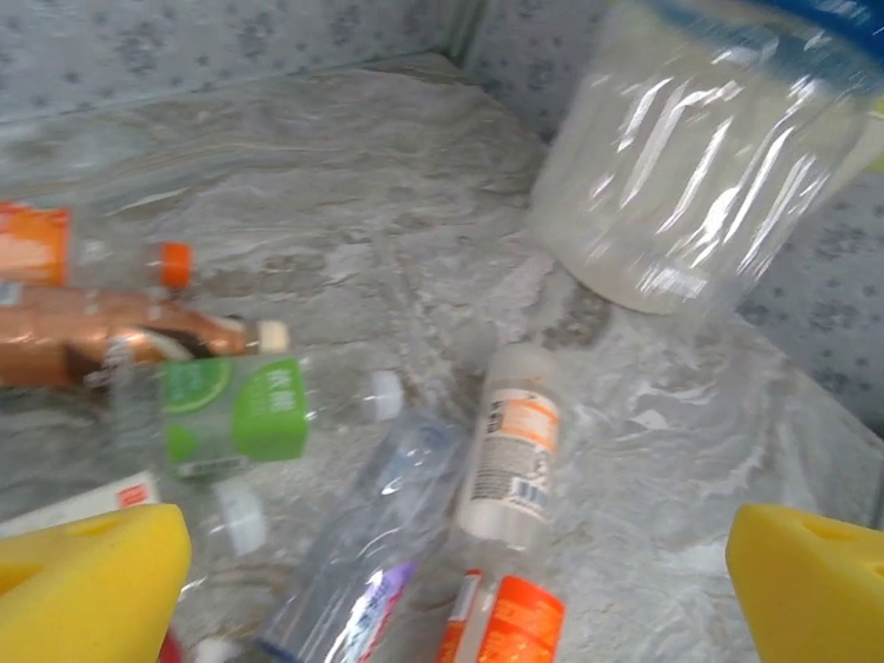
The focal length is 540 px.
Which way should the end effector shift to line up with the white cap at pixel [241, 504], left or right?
Left
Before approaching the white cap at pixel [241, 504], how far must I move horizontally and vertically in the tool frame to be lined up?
Left 109mm, down 126mm
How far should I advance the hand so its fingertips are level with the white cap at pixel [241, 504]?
140mm
